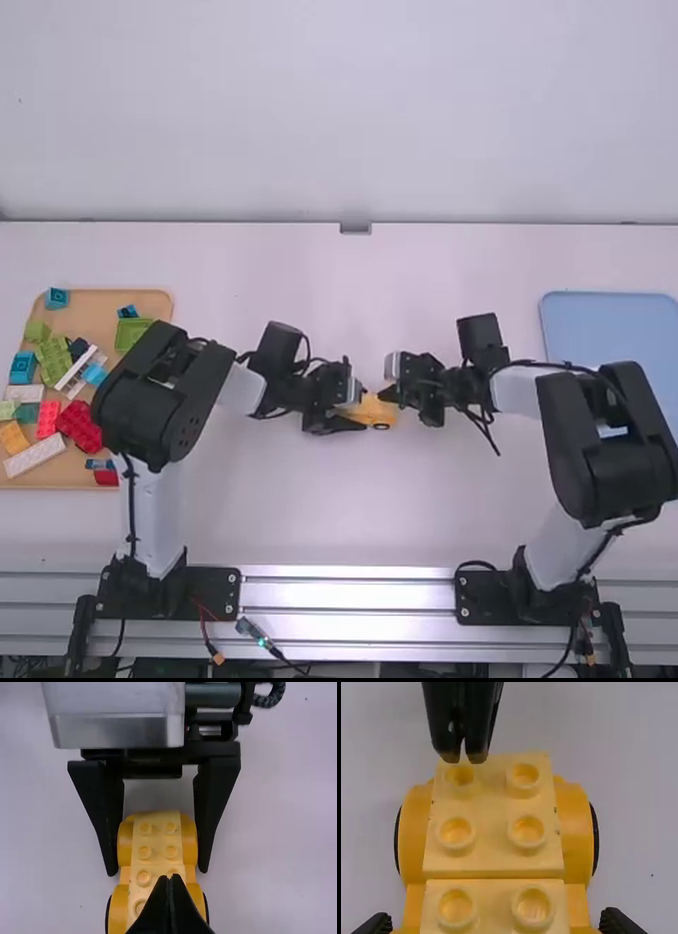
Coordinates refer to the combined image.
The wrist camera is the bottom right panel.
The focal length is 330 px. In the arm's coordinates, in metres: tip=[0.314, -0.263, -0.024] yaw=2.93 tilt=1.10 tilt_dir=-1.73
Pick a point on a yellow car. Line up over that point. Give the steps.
Yellow car: at (494, 816)
Where the gripper would land: (495, 929)
Error right in the image: about 0.003 m
Error up in the image: about 0.017 m
Image right, in the arm's axes = (cos(yaw), sin(yaw)) = (cos(2.93), sin(2.93)) = (-0.978, 0.210)
Image up, in the arm's axes = (-sin(yaw), cos(yaw)) = (-0.210, -0.978)
Move = error right * image right + error up * image up = 0.003 * (-0.978, 0.210) + 0.017 * (-0.210, -0.978) = (-0.007, -0.016) m
Target = tip + move = (0.314, -0.263) + (-0.007, -0.016) = (0.307, -0.279) m
Length of the move = sqrt((-0.007)^2 + (-0.016)^2) = 0.017 m
Lined up already (within 0.02 m)? 0.017 < 0.02, so yes
